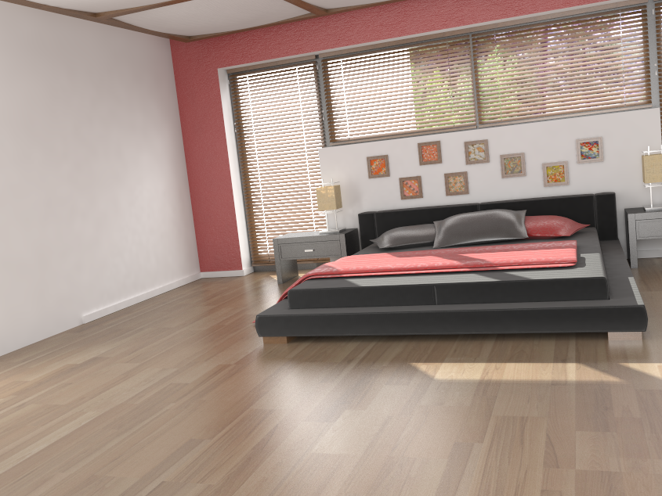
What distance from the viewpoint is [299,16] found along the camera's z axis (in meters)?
6.20

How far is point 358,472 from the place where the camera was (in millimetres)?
2423

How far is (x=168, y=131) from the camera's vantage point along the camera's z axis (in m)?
6.86

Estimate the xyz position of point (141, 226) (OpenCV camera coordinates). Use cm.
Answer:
(-175, -20, 635)

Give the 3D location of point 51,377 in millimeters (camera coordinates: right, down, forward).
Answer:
(-1646, 763, 4046)

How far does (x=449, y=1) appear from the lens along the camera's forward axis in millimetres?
6054

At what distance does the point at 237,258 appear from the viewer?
23.4ft

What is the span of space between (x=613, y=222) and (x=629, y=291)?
1936mm

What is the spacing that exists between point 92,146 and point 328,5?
7.62 ft

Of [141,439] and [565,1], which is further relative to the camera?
[565,1]

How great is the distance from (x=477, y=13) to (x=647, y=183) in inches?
78.8

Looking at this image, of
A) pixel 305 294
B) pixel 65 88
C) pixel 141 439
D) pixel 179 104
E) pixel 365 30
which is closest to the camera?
pixel 141 439

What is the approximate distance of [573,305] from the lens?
368cm

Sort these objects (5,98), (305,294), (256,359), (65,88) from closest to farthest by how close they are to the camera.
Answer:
(256,359)
(305,294)
(5,98)
(65,88)

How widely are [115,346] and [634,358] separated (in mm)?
3165

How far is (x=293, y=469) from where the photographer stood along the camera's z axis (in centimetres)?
249

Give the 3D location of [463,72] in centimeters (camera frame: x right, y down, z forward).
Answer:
(119, -159, 629)

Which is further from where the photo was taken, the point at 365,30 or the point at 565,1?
the point at 365,30

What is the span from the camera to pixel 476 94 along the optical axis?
6.29m

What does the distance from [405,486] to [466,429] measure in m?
0.50

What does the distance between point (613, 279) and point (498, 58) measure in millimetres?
2766

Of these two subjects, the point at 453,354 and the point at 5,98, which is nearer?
the point at 453,354

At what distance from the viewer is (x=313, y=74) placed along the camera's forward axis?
265 inches
